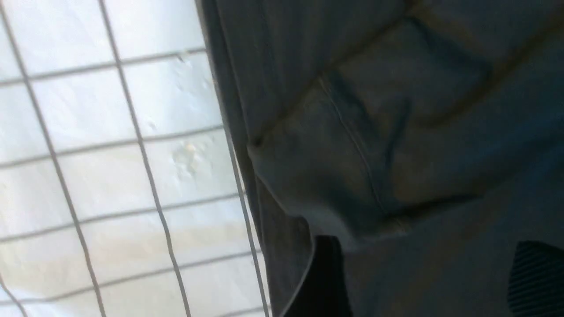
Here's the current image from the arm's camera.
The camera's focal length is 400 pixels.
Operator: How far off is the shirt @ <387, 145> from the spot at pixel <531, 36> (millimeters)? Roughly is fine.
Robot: 94 millimetres
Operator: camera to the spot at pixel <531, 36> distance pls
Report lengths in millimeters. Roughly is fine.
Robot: 214 millimetres
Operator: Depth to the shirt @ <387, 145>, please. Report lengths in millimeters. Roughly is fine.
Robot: 227 millimetres
